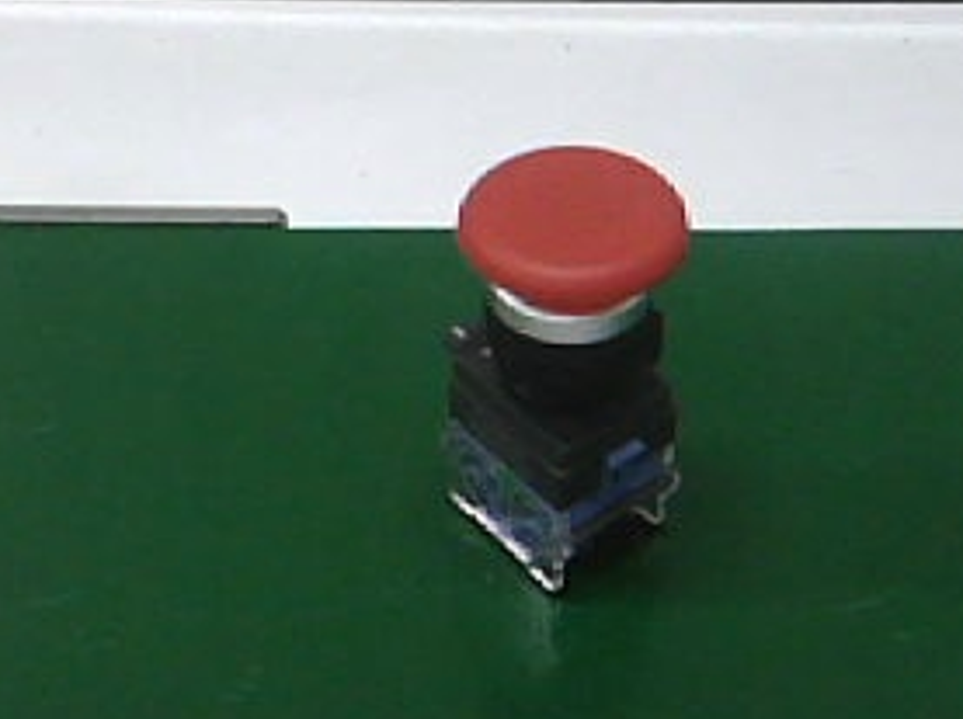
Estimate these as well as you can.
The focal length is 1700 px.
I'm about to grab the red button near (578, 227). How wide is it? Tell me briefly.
My estimate is 0.037 meters.

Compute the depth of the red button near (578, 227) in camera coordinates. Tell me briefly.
About 0.279 meters.

